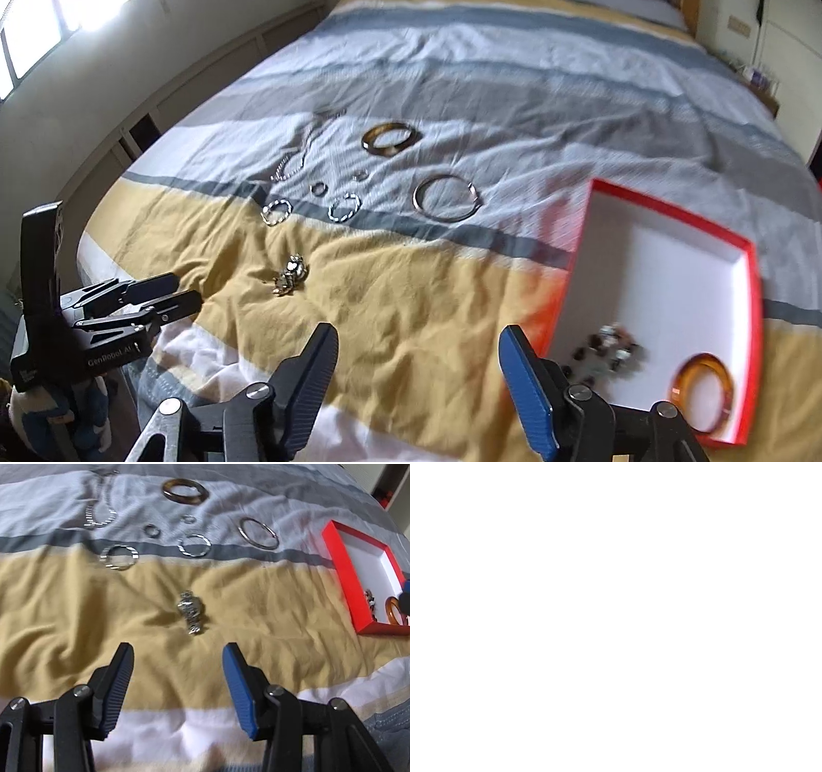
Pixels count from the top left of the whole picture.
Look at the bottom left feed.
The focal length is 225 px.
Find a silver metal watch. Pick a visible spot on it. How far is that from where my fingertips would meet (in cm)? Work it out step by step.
Where the fingertips would meet: at (178, 647), depth ~ 13.1 cm
Silver metal watch: at (191, 611), depth ~ 22.1 cm
Ahead = object depth - fingertip depth = 22.1 - 13.1 = 9.0 cm
Right of the fingertips ~ 1.3 cm
Down from the fingertips ~ -1.2 cm
Distance = sqrt(ahead**2 + right**2 + down**2) = sqrt(9.0**2 + 1.3**2 + (-1.2)**2) = 9.2 cm
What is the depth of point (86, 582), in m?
0.215
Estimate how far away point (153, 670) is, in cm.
17.6
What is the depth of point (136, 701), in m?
0.164
